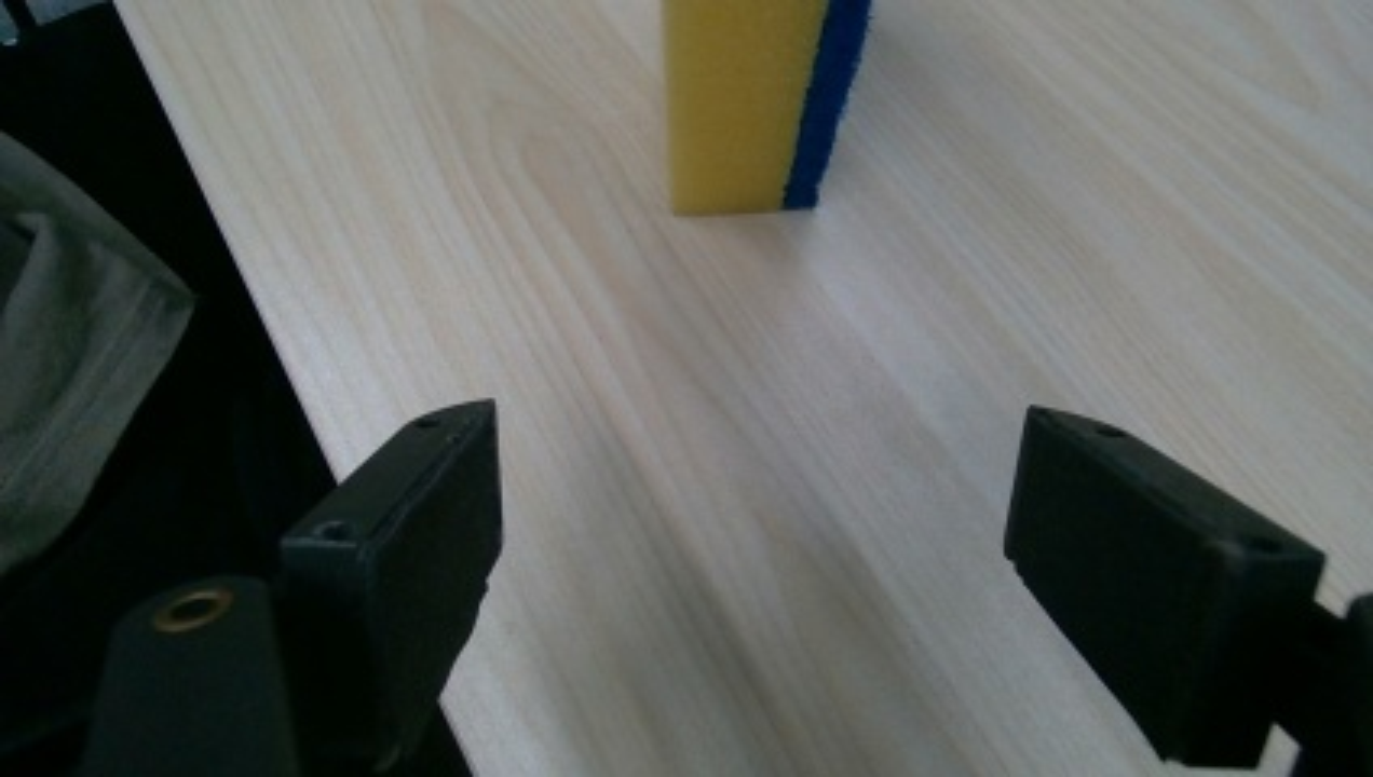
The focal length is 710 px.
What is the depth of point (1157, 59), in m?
0.174
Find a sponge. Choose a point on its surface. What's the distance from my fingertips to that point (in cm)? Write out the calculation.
Where the fingertips would meet: at (740, 442), depth ~ 11.2 cm
Sponge: at (759, 53), depth ~ 11.7 cm
Forward = object depth - fingertip depth = 11.7 - 11.2 = 0.5 cm
Right of the fingertips ~ 0.4 cm
Down from the fingertips ~ -6.4 cm
Total distance = sqrt(forward**2 + right**2 + down**2) = sqrt(0.5**2 + 0.4**2 + (-6.4)**2) = 6.4 cm
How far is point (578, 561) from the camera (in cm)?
13.5
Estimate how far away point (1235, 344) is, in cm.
14.9
